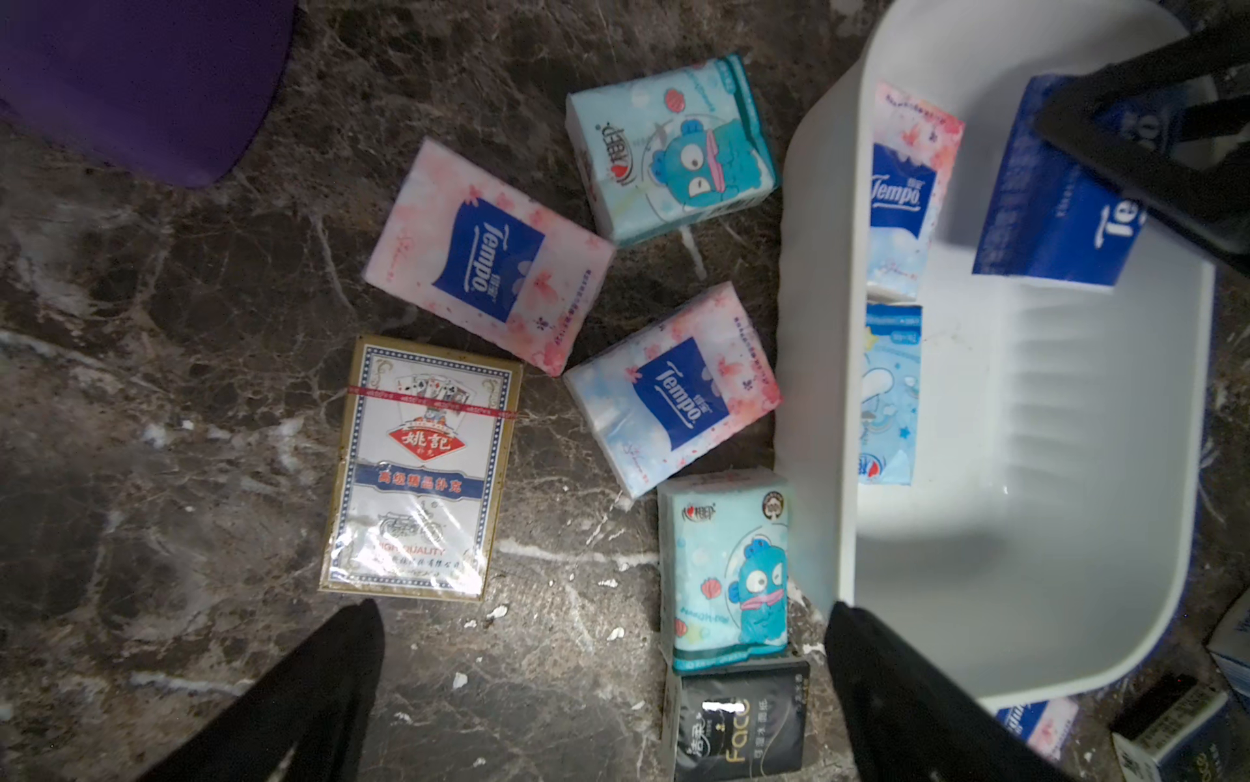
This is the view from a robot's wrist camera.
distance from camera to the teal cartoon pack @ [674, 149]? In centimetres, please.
~16.4 centimetres

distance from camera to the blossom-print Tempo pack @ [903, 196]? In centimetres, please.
~17.7 centimetres

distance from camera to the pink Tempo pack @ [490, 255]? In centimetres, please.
~15.2 centimetres

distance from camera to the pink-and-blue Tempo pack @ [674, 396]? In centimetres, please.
~16.8 centimetres

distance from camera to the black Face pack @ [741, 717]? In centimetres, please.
~19.0 centimetres

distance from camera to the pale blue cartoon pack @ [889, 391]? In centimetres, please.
~18.3 centimetres

